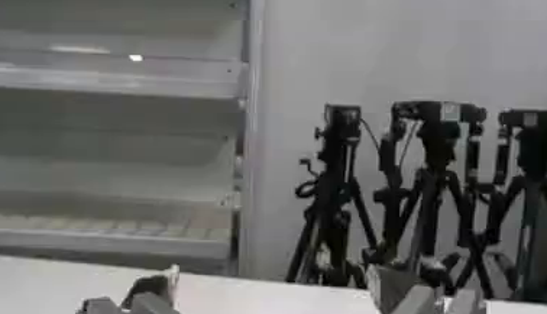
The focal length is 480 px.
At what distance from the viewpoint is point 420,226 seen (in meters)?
1.24

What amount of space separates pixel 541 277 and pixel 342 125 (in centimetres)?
66.6

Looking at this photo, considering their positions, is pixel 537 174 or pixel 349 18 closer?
pixel 537 174

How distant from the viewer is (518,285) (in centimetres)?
117.7

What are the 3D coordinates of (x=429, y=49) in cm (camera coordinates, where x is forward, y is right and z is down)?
(165.8, 53.0, -36.3)

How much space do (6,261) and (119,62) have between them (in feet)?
2.81

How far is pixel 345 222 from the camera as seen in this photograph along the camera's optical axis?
1.11 meters

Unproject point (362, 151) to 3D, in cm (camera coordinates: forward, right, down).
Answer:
(162.8, 29.9, -1.8)

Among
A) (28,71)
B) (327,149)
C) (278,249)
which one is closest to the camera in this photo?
(28,71)

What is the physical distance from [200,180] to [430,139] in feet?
2.20

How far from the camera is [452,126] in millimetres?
1238

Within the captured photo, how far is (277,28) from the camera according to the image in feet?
5.29

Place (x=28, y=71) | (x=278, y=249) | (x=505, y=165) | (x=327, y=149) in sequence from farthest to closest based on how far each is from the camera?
(x=278, y=249) → (x=505, y=165) → (x=327, y=149) → (x=28, y=71)

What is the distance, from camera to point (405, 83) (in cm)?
166.1

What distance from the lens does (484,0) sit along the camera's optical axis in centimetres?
165.5

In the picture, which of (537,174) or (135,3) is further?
(135,3)

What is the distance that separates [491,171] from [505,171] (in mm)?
171

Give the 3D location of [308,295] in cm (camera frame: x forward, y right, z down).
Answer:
(65.8, 4.9, 19.3)

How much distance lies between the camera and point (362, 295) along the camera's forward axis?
669 mm

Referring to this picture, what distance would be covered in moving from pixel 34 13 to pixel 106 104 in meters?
0.35

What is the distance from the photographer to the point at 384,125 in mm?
1658

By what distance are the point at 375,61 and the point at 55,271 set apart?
1.26 metres

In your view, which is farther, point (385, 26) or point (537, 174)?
point (385, 26)
